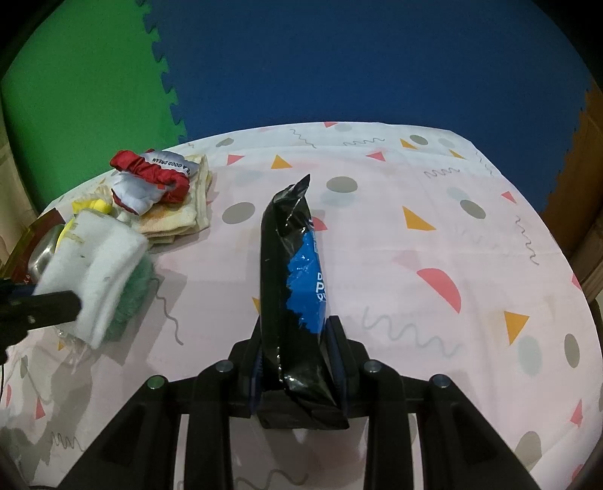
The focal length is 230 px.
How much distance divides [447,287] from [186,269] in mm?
189

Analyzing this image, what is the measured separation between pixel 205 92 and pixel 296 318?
1.383 ft

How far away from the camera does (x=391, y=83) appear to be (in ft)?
0.924

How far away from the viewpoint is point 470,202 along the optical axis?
19.1cm

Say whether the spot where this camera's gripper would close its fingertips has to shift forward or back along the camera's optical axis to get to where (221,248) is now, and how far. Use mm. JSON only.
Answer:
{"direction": "forward", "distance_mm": 45}

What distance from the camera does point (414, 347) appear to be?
4.37 inches

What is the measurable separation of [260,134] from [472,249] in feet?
1.090

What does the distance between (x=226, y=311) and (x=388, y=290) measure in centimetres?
10.3

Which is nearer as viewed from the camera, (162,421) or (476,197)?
(162,421)

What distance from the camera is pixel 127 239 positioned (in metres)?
0.116

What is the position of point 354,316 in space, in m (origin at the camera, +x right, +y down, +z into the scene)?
(0.032, 0.032, 0.128)

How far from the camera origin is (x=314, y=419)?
7.9cm

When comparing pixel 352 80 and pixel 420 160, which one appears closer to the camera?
pixel 420 160

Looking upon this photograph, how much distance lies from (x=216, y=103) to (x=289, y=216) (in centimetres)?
34.8

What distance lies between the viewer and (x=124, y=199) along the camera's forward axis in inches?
5.76

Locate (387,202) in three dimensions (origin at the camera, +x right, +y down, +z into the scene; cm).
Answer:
(8.1, -5.1, 19.3)

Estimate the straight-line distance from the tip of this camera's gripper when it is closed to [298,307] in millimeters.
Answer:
28

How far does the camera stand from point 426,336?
114mm

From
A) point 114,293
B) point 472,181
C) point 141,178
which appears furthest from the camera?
point 472,181

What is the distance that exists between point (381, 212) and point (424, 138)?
0.781 ft

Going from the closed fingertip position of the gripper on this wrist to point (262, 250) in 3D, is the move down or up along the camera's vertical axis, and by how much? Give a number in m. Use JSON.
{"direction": "up", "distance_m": 0.042}

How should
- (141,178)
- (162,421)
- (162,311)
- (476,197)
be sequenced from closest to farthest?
(162,421)
(162,311)
(141,178)
(476,197)

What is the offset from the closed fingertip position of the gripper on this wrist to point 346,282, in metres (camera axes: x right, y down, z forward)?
(0.029, -0.022, 0.015)

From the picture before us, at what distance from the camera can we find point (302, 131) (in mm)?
322

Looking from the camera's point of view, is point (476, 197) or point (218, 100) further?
point (218, 100)

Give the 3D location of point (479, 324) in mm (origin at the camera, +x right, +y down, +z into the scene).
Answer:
(117, 41, 111)

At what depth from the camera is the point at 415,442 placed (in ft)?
0.268
